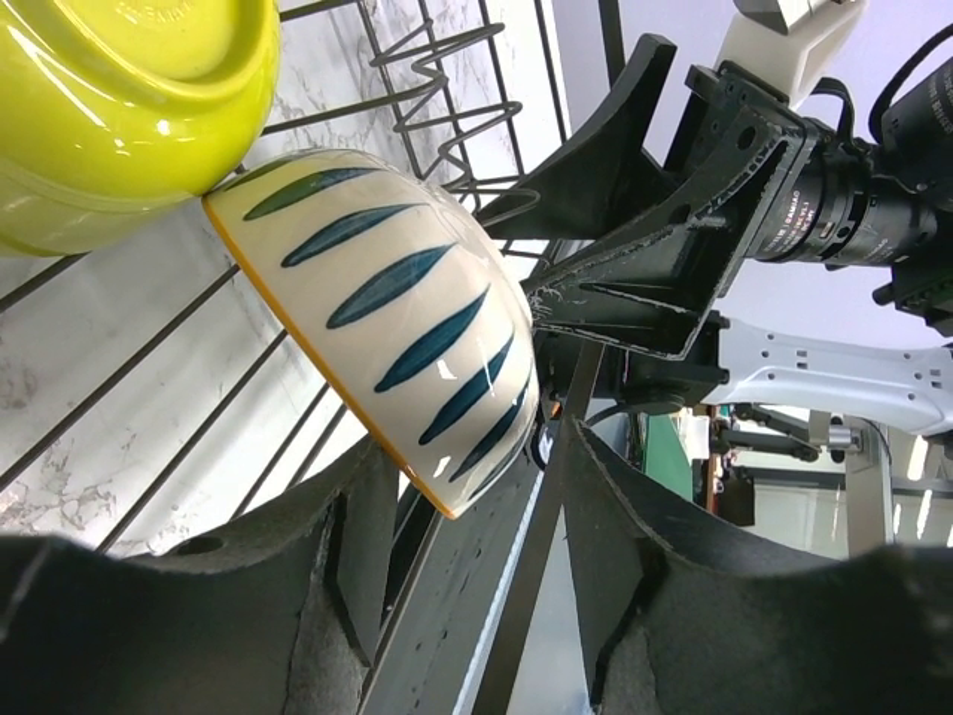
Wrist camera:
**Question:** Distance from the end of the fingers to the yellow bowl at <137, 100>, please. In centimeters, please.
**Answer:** roughly 9.9 centimeters

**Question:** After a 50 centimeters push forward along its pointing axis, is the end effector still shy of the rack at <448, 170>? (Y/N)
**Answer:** N

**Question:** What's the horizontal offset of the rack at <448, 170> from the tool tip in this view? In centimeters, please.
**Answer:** left by 2.1 centimeters

